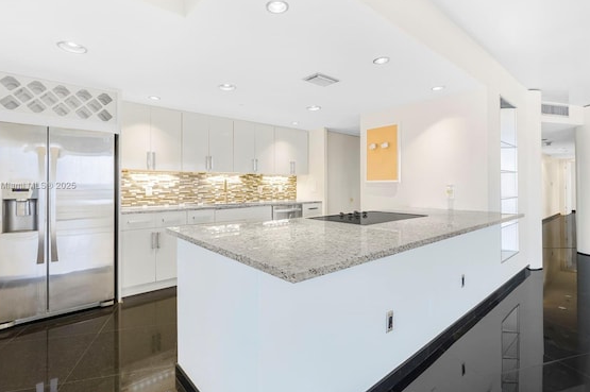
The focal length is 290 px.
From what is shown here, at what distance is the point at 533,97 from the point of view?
4.14 meters

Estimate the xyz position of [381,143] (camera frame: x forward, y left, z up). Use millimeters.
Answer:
(4020, -1170, 724)

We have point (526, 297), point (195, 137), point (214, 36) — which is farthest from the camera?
point (195, 137)

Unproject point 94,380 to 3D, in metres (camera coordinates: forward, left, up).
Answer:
(1.82, 1.29, -1.18)

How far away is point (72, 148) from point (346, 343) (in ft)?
9.90

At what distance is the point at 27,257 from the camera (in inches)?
100.0

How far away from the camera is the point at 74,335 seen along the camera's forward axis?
7.85 feet

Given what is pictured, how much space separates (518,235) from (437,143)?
1.62 m

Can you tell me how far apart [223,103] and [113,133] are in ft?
4.34

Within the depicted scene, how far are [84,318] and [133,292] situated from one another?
1.95 feet

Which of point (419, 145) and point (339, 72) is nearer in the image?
point (339, 72)

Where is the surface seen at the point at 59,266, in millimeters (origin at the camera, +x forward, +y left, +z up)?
(2704, 2288, -675)

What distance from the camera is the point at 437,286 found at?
7.33 feet

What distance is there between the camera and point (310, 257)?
1.19m

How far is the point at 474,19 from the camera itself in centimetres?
246

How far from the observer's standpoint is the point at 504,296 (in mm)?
3211

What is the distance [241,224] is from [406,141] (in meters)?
2.64

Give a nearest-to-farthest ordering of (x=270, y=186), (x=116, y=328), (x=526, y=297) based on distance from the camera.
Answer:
1. (x=116, y=328)
2. (x=526, y=297)
3. (x=270, y=186)

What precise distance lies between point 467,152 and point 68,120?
13.7 ft

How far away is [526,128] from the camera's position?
4.07 m

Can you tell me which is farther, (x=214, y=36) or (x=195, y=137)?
(x=195, y=137)

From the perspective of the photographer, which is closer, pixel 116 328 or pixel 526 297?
pixel 116 328

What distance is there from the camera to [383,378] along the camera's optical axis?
1.78 meters
